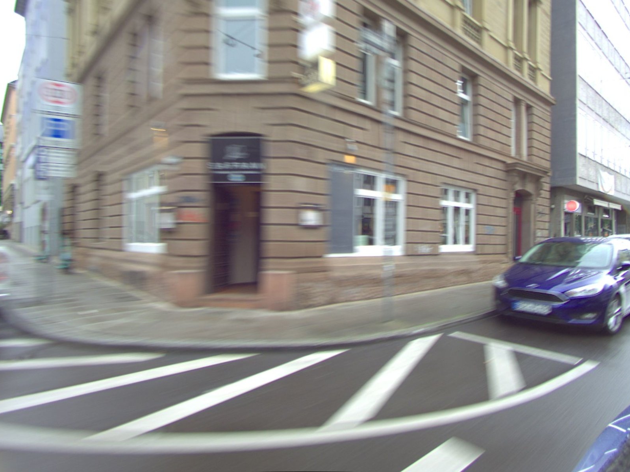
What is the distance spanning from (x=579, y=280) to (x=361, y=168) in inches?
170

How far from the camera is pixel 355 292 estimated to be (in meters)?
7.89

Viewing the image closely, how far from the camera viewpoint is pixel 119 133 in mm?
9833

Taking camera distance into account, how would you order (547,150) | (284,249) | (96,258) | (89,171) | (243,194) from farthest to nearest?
(547,150) → (89,171) → (96,258) → (243,194) → (284,249)

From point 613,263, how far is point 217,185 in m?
6.94

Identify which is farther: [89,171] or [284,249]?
[89,171]

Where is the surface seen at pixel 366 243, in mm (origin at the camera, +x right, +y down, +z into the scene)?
(1110, 164, 8538)

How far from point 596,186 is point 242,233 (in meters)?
17.8

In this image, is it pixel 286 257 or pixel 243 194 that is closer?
pixel 286 257

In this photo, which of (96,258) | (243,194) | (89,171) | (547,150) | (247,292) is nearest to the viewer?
(247,292)

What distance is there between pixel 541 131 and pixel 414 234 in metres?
8.74

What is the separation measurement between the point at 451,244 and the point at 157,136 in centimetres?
788

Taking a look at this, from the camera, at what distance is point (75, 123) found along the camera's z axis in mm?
7084

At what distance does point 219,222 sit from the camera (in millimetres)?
7485

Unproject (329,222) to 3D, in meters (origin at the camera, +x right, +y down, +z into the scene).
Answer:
(0.28, -0.26, 7.56)

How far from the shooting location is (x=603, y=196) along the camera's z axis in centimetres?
2122

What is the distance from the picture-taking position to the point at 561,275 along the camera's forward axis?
6306 mm

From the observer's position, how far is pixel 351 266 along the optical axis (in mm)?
7875

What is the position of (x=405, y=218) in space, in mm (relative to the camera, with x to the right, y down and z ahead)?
(2158, -397, 9346)

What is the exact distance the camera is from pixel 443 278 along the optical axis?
10.1 metres

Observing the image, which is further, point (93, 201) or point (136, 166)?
point (93, 201)

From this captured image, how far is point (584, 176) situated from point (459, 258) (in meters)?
10.7

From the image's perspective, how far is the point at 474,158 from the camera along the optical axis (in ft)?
37.4
